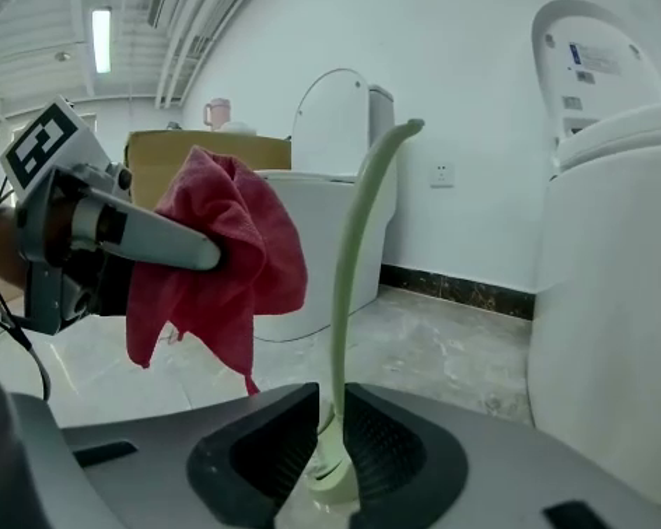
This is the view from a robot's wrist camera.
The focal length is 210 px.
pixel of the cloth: <221, 266>
